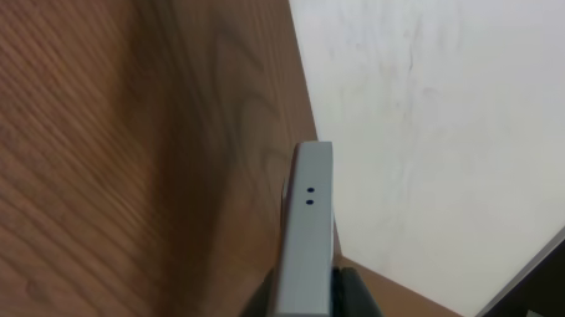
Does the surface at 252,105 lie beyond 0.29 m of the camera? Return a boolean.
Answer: true
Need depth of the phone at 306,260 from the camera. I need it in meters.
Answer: I'd say 0.081 m.
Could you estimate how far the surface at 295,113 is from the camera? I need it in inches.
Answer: Close to 21.5 in.
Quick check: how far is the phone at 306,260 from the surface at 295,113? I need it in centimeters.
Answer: Around 47.4 cm.
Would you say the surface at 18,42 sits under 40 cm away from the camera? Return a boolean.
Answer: true
